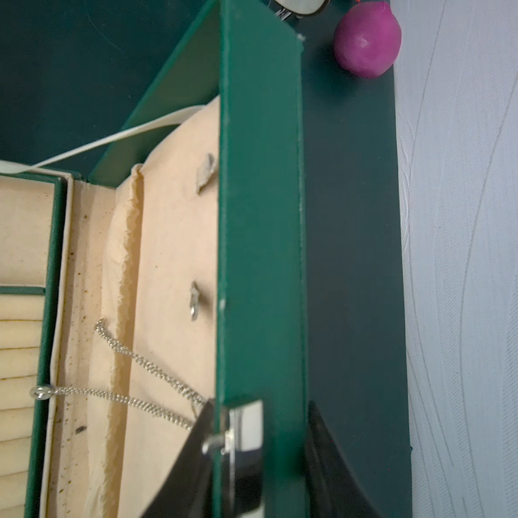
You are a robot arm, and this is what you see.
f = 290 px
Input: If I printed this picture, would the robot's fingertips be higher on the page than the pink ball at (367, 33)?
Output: No
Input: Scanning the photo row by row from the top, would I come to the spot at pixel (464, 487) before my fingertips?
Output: No
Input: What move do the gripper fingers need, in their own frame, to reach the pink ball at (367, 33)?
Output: Right: 0.131 metres, up: 0.151 metres, forward: 0.360 metres
